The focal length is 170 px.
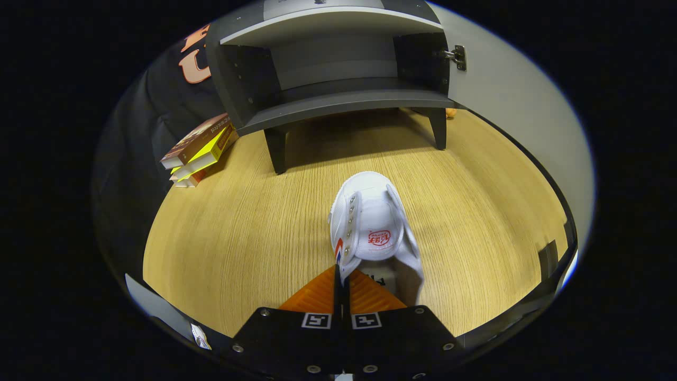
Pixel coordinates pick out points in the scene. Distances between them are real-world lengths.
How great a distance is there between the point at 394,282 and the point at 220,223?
0.291 m

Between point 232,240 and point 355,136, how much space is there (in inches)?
13.27

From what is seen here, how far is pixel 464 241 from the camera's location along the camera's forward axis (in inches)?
6.93

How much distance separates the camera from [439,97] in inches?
8.45

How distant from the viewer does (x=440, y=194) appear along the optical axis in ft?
0.754

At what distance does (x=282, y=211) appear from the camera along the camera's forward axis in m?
0.249

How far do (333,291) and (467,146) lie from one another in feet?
1.324

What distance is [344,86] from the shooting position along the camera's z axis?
0.988ft

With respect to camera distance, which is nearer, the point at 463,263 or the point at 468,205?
the point at 463,263

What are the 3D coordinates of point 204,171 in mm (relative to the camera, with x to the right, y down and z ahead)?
(-385, -84, 362)

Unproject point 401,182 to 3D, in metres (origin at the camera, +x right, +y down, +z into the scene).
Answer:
(0.089, -0.026, 0.254)

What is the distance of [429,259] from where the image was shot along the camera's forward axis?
17.2cm

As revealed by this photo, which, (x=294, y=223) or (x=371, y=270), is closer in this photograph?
(x=371, y=270)

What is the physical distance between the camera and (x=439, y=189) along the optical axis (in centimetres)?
23.6

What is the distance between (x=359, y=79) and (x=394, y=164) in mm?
327

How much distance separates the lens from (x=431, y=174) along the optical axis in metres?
0.258

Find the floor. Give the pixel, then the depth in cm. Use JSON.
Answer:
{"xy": [237, 222], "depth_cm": 24.6}

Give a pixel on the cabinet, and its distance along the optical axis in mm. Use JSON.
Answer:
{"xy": [327, 100], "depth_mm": 226}

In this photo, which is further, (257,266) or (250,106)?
(250,106)

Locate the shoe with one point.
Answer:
(371, 222)
